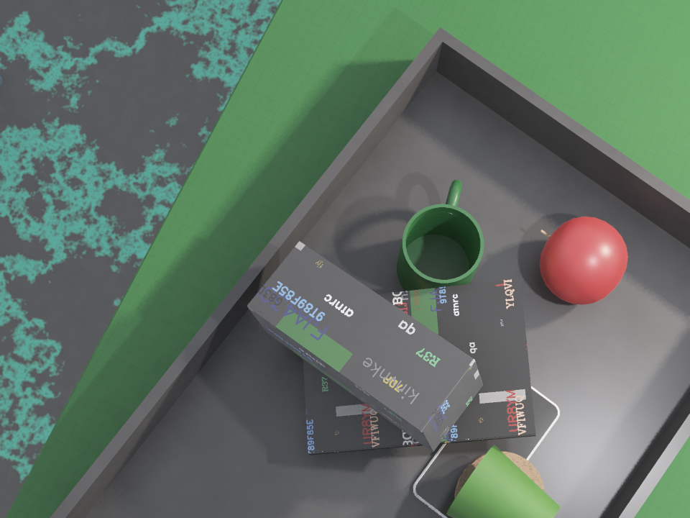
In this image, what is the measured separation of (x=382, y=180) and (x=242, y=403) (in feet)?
0.83

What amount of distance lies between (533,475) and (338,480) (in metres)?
0.18

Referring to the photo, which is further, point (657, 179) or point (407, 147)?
point (407, 147)

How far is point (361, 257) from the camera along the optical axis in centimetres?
119.8

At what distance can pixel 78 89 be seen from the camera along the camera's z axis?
214.4 centimetres

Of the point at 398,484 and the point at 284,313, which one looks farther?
the point at 398,484

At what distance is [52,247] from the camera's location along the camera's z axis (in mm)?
2075

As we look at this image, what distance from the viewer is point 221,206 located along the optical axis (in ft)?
3.98

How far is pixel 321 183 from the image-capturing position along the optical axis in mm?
1141

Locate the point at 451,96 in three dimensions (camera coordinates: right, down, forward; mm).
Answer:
(106, -162, 1240)

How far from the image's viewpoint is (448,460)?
1144 millimetres

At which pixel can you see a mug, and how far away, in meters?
(440,246), 1.198 meters

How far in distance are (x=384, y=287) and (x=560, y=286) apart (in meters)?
0.17

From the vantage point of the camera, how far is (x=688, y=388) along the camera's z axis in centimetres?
117.1

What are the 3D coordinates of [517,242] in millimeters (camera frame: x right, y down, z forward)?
(167, -16, 1204)

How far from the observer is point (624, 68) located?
1252 millimetres

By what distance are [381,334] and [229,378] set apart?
0.654 feet

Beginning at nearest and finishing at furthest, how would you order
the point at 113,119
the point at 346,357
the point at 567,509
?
the point at 346,357 < the point at 567,509 < the point at 113,119
